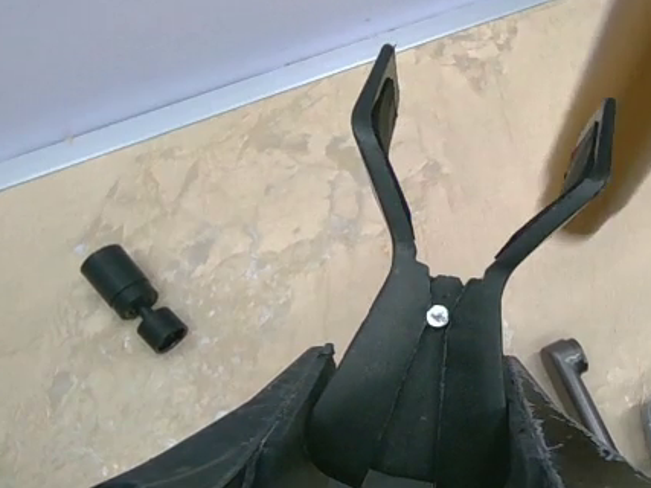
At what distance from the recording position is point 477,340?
0.346 feet

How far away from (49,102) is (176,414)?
22.3 centimetres

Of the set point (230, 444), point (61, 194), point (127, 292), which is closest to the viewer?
point (230, 444)

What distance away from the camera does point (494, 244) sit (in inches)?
17.43

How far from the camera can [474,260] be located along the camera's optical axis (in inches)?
17.26

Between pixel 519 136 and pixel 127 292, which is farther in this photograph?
pixel 519 136

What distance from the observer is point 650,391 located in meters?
0.394

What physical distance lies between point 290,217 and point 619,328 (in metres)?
0.237

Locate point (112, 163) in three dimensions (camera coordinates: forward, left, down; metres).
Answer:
(0.485, 0.142, -0.054)

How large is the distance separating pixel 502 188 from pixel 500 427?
37.9 cm

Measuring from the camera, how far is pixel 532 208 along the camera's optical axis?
453 millimetres

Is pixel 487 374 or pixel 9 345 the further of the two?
pixel 9 345

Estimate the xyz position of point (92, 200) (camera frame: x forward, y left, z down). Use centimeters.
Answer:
(47.5, 15.2, -2.9)

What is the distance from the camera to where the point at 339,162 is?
476 millimetres

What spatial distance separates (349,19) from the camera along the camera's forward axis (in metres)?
0.507

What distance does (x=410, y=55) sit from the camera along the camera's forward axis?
51.3 cm

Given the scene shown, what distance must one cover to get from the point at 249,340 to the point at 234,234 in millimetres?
75

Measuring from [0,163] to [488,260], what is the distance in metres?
0.338

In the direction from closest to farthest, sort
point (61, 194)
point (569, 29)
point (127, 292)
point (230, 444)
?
point (230, 444), point (127, 292), point (61, 194), point (569, 29)

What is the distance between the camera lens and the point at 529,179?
0.463 m

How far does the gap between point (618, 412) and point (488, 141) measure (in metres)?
0.215

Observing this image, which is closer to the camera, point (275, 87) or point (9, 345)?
point (9, 345)

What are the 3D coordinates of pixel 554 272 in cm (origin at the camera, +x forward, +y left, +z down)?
(43.2, -15.7, 1.9)
